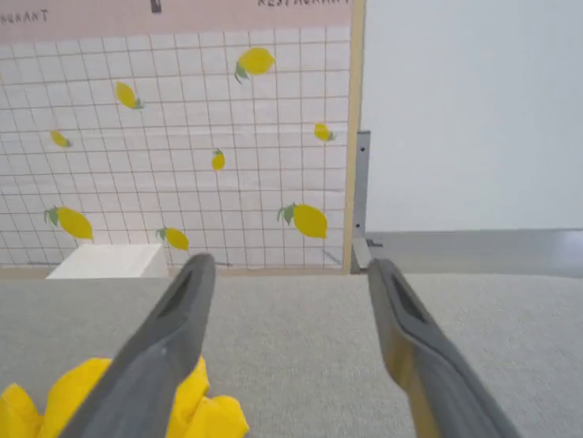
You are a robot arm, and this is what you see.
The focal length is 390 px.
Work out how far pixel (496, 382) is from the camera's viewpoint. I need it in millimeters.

Pixel (496, 382) sits about 293 millimeters away.

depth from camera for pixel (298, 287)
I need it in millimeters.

The camera is 421 millimeters from pixel (298, 287).

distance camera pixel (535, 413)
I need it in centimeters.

Roughly 26.8 centimeters.

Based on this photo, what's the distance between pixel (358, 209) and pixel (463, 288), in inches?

Around 25.5 inches, point to point.

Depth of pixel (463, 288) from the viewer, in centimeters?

Somewhere near 41.6 centimeters.

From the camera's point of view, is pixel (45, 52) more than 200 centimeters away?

no

